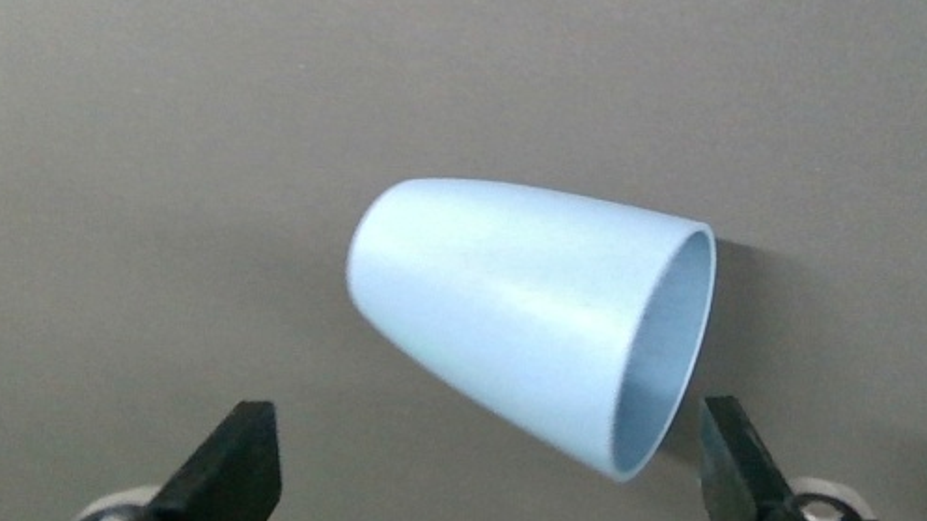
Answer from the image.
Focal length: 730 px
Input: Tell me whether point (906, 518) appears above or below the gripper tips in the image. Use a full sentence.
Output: Point (906, 518) appears below the gripper tips in the image.
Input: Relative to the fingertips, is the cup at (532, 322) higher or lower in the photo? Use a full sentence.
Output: The cup at (532, 322) is higher in the photo.
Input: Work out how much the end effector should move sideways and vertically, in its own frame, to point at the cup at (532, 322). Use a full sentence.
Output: The sideways and vertical offset from the gripper's axis to the cup at (532, 322) is 0.009 meters right and 0.020 meters up.
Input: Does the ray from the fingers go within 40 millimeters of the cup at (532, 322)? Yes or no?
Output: yes
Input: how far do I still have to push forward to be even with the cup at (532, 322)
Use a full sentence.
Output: Projected onto the approach axis, the distance from the fingertips to the cup at (532, 322) comes to 0.029 meters.
